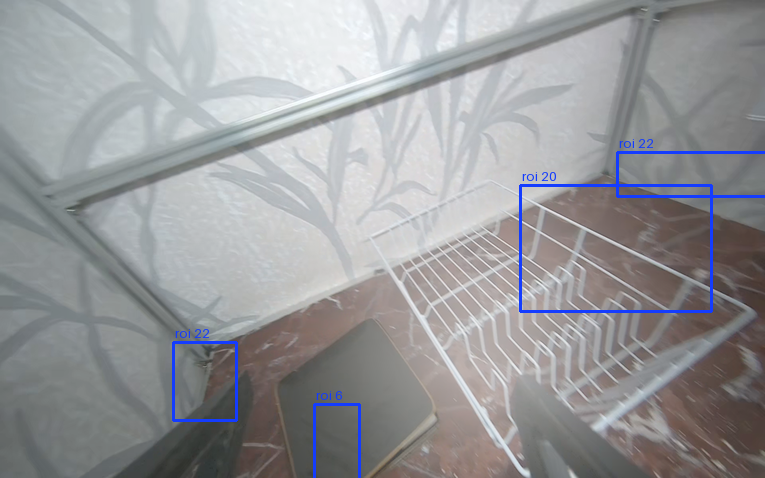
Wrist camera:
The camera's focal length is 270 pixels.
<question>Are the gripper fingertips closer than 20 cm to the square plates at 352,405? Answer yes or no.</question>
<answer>No</answer>
